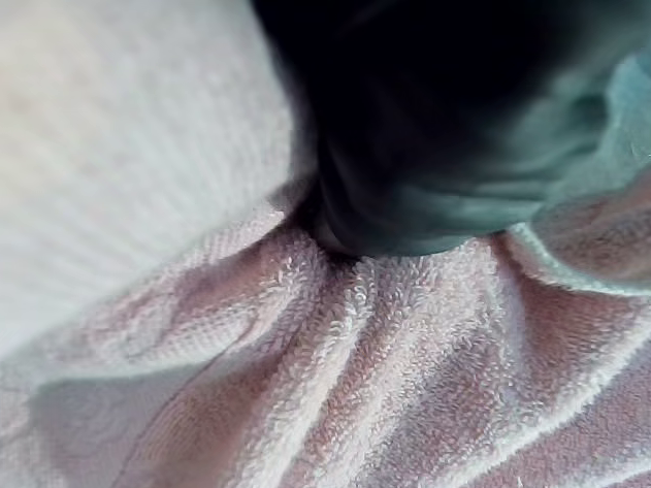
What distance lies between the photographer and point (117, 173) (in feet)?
0.171

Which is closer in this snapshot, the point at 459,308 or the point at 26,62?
the point at 26,62

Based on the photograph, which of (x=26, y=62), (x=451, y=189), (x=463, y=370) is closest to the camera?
(x=26, y=62)

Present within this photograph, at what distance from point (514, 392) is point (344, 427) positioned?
0.046 m

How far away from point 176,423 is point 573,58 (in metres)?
0.113

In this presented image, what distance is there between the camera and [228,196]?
0.216ft

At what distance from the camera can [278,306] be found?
0.074 m

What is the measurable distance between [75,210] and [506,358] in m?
0.099

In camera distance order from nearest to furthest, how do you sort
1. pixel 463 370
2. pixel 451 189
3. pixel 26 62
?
pixel 26 62 < pixel 451 189 < pixel 463 370

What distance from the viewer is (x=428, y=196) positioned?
0.206ft

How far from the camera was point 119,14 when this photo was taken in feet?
0.134

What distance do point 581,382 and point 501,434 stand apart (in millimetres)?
25

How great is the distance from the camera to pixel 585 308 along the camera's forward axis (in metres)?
0.079

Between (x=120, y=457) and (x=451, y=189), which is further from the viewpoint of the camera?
(x=120, y=457)

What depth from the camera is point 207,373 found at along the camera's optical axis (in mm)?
82

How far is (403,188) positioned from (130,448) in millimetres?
99

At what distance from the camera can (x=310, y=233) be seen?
76 mm

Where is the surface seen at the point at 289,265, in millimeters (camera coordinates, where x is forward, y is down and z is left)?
(73, 5, 8)

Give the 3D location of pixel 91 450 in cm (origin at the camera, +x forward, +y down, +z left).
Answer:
(8.6, 5.7, 6.4)

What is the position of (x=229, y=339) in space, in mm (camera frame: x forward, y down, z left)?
(75, 23, 23)

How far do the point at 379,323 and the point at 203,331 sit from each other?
0.138 ft

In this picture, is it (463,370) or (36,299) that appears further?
(463,370)

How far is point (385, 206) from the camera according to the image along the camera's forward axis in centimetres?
6.6
